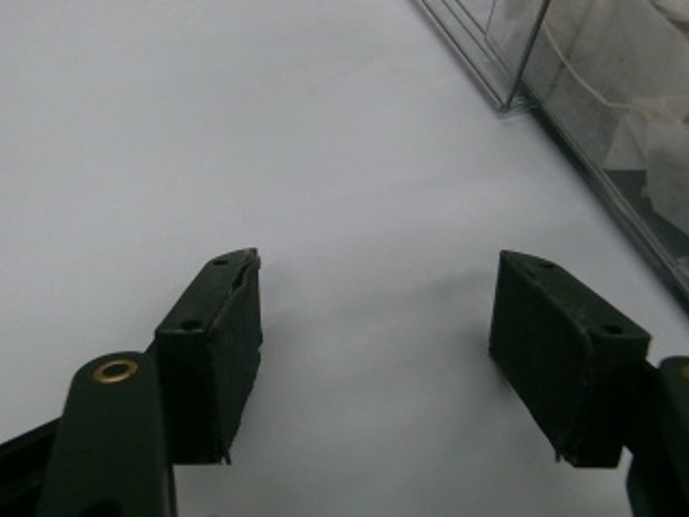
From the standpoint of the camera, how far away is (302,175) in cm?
13.7

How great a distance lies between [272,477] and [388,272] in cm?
5.5

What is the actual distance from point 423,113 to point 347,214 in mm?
47

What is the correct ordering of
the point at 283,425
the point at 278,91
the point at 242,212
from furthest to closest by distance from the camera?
the point at 278,91 > the point at 242,212 > the point at 283,425

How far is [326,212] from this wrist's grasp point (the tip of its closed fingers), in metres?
0.029

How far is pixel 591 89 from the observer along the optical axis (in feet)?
0.398

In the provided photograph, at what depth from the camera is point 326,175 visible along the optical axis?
0.450 feet

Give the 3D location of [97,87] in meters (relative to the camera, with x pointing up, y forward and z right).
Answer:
(0.059, 0.157, -0.084)

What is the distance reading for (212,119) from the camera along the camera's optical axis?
0.488 feet

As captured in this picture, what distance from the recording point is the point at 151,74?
160mm

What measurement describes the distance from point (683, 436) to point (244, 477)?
7.7 centimetres

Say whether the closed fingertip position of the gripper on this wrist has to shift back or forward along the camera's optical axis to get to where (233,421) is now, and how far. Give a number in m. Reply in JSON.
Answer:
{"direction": "back", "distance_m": 0.040}

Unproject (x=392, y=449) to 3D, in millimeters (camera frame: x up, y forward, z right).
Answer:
(-40, 99, 10)

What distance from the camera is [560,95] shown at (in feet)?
0.438

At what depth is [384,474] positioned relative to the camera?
0.097 meters

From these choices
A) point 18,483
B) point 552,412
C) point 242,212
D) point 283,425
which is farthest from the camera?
point 242,212

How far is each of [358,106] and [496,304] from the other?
0.283ft

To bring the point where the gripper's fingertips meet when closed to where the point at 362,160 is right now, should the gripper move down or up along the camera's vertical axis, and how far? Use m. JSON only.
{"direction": "up", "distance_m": 0.037}

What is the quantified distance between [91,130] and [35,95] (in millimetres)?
29

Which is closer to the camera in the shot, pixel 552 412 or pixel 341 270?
pixel 552 412

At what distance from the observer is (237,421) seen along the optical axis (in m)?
0.077

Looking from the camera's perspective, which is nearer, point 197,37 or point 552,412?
point 552,412

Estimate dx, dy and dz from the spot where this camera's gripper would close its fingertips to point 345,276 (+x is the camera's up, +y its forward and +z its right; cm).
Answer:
(0.3, 0.7, -0.6)

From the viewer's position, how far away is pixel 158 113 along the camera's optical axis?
0.493 feet

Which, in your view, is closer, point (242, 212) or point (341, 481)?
point (341, 481)

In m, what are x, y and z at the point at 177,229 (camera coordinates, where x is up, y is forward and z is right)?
(0.008, 0.127, -0.046)
